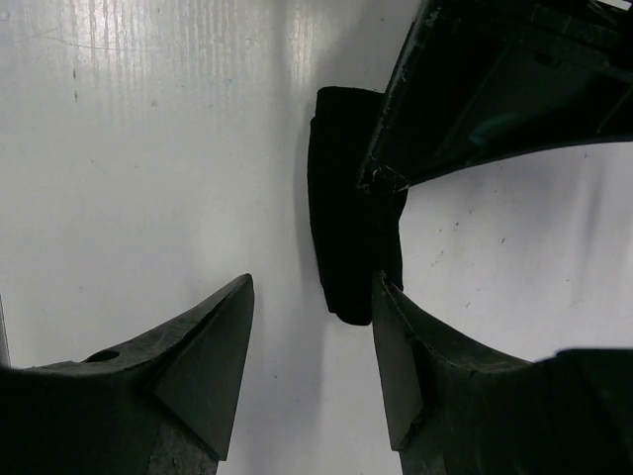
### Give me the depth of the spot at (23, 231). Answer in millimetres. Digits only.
150

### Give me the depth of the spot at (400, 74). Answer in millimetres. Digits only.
118

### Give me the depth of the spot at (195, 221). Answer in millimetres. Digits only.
166

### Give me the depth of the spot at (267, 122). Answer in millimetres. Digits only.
166

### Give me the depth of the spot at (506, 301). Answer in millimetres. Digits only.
221

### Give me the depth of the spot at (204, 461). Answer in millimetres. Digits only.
91

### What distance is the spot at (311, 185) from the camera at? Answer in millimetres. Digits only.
174

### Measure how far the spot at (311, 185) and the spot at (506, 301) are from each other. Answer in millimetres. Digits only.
134

